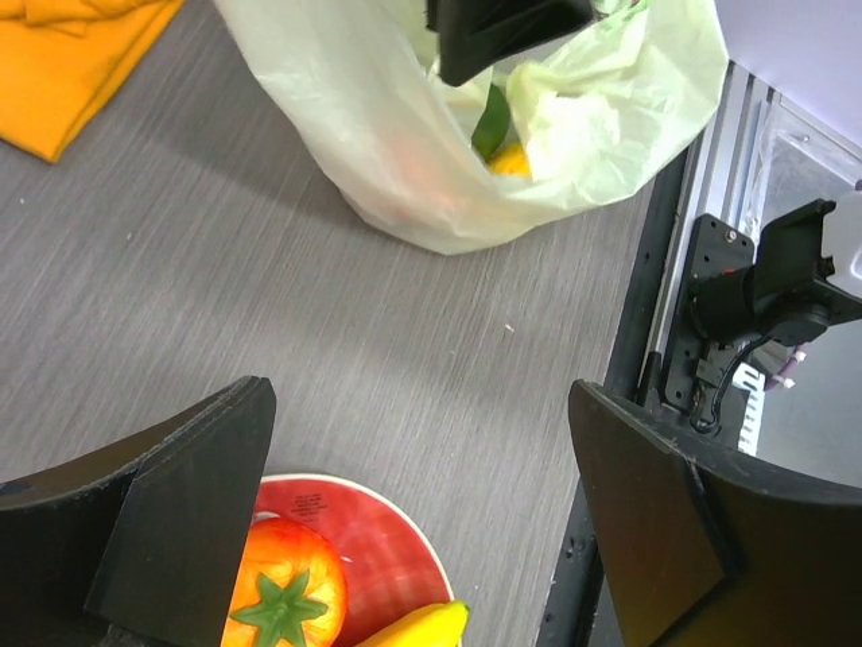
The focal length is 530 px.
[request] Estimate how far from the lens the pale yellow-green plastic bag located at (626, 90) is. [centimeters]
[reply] 34.6
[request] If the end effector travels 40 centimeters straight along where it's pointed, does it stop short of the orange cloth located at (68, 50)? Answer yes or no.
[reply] No
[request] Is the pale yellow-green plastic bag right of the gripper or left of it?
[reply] right
